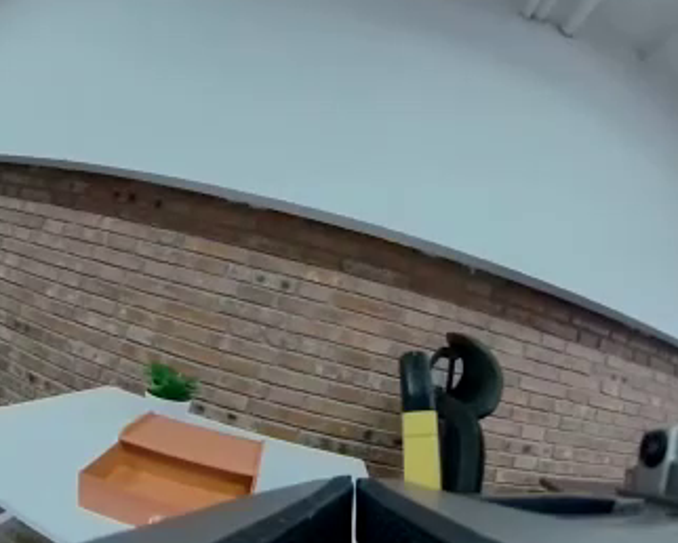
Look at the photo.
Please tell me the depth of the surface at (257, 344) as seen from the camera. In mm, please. 1002 mm
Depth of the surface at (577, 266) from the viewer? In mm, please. 988 mm
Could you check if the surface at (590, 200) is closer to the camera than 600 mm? No
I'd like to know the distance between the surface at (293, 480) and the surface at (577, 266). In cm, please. 115.1 cm
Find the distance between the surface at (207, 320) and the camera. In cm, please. 100.9 cm
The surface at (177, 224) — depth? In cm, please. 107.4 cm
